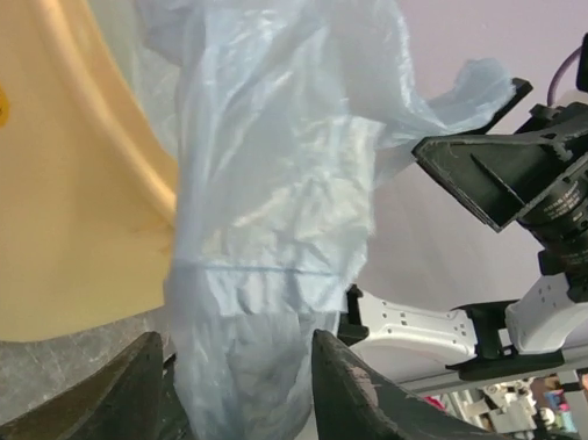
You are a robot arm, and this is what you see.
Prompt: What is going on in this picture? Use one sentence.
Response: A pale, see-through plastic bag is stretched upward between dark gripper fingers, next to a curved yellowish container and a white and black robot arm.

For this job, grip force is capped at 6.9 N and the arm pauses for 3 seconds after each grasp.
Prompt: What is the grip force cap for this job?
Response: 6.9 N

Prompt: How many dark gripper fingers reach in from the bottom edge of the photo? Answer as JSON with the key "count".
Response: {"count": 2}

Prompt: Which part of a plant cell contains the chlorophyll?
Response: The chloroplasts

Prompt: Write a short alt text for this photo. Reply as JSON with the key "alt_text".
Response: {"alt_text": "A thin, pale plastic bag held up beside a yellowish container, with a robot arm on the right"}

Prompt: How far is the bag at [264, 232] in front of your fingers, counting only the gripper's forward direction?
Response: 2.4 cm

